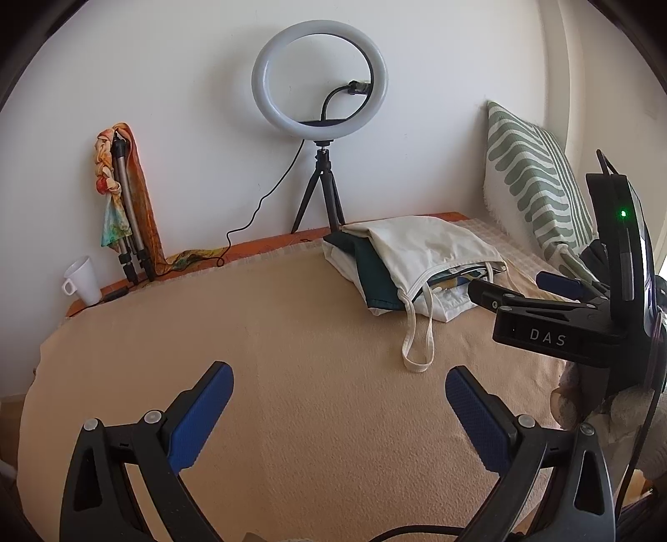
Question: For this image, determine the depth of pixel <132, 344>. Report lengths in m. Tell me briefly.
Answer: 0.292 m from the camera.

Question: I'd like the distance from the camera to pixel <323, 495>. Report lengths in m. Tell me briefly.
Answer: 0.168 m from the camera.

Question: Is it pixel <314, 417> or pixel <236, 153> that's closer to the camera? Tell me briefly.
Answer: Pixel <314, 417> is nearer.

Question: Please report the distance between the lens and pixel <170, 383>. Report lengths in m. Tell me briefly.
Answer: Somewhere near 0.249 m.

